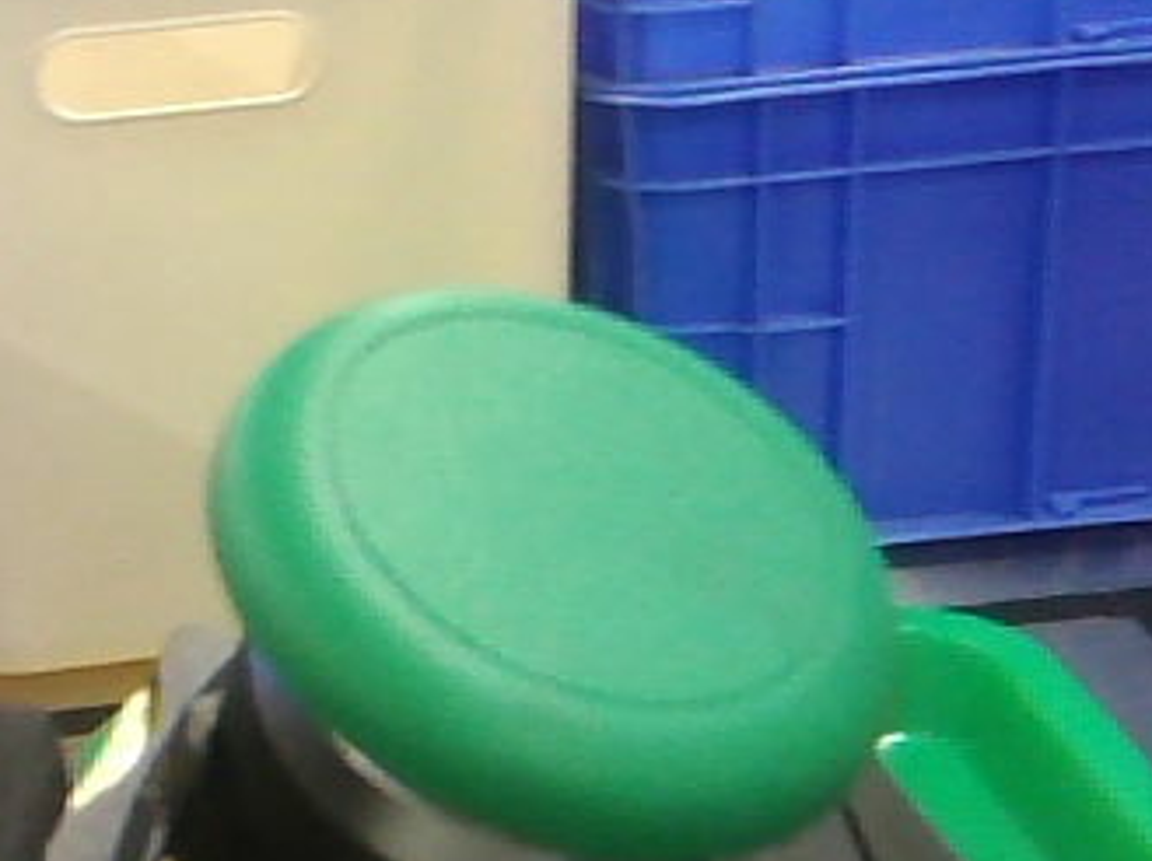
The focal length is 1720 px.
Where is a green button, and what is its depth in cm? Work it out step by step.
Position in the image: (533, 554)
Edge pixels: (259, 376), (854, 772)
Apparent span = sqrt((854 - 259)**2 + (772 - 376)**2) = 715 px
Physical span ~ 3.6 cm
Depth = focal length * physical span / apparent span = 1720 * 3.6 / 715 = 8.7 cm
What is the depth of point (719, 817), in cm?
7.9
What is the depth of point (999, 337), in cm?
56.1
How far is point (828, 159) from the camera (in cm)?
53.5
